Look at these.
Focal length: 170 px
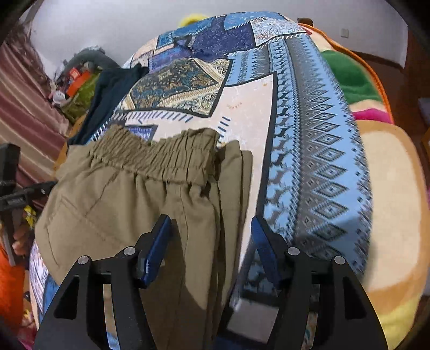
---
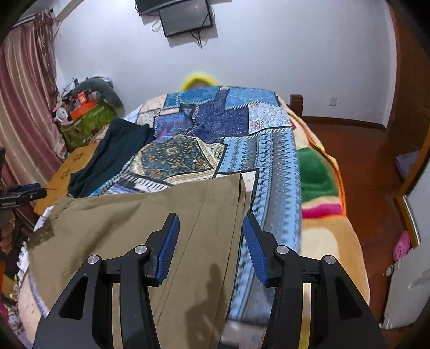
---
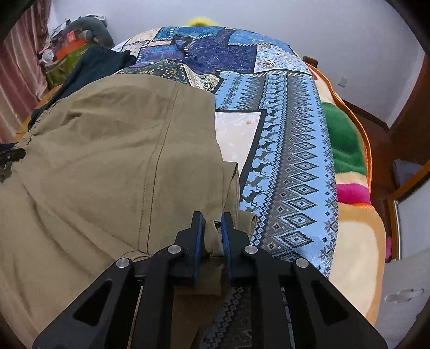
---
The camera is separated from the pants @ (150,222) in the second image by 24.8 centimeters.
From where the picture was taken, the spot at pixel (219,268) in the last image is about 9.7 centimeters away.
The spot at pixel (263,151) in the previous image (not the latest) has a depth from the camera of 36.7 centimeters.
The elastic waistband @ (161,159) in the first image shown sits 15.0 centimeters from the camera.
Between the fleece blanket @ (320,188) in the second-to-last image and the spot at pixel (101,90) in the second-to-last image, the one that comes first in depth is the fleece blanket @ (320,188) in the second-to-last image.
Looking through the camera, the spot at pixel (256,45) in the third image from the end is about 27.0 centimeters away.
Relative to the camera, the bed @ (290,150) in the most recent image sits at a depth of 15.6 centimeters.
